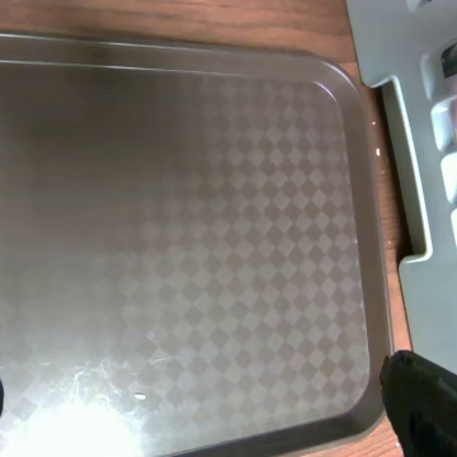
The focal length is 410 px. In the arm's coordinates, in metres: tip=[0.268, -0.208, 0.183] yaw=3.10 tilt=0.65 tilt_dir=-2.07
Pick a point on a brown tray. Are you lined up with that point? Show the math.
Brown tray: at (79, 207)
Going straight down, the gripper lands at: (95, 311)
Offset right in the image ≈ -0.014 m
Offset up in the image ≈ 0.067 m
Image right, in the arm's axes = (cos(yaw), sin(yaw)) = (cos(3.10), sin(3.10)) = (-0.999, 0.042)
Image up, in the arm's axes = (-sin(yaw), cos(yaw)) = (-0.042, -0.999)
Move = offset right × image right + offset up × image up = -0.014 × (-0.999, 0.042) + 0.067 × (-0.042, -0.999) = (0.011, -0.068) m
Goal = tip + move = (0.268, -0.208) + (0.011, -0.068) = (0.279, -0.276) m
Distance to move = √(0.011² + (-0.068)²) = 0.069 m
Lined up (within 0.02 m)? 0.069 ≥ 0.02, so no
